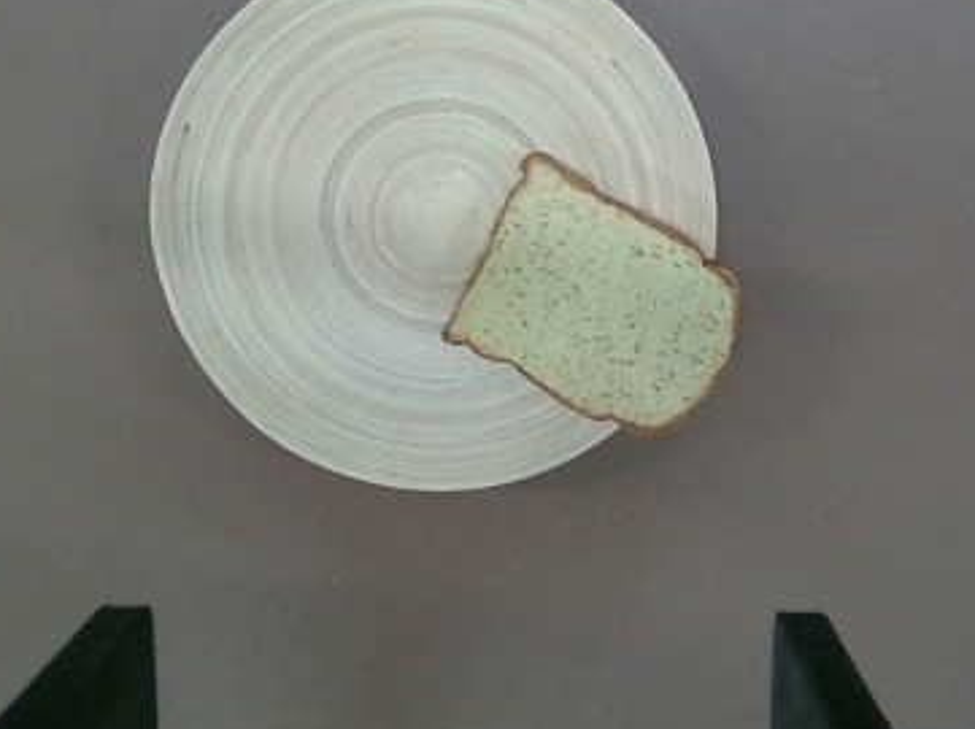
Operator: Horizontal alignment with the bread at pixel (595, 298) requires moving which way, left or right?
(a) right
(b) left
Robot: (a)
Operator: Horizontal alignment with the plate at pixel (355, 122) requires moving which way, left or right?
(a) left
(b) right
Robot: (a)
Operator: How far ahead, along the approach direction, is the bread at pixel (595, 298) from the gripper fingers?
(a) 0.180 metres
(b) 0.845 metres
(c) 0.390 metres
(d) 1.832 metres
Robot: (c)
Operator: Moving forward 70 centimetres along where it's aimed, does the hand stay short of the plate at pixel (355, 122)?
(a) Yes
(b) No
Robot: (b)
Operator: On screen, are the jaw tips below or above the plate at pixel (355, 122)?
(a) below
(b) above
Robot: (a)
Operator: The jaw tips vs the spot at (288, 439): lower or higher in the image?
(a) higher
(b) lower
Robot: (b)
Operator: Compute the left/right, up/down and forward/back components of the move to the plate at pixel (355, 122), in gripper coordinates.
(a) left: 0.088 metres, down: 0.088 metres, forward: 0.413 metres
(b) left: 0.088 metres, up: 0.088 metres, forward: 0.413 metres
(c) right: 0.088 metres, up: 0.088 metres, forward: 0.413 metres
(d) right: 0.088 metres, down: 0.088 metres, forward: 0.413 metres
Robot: (b)
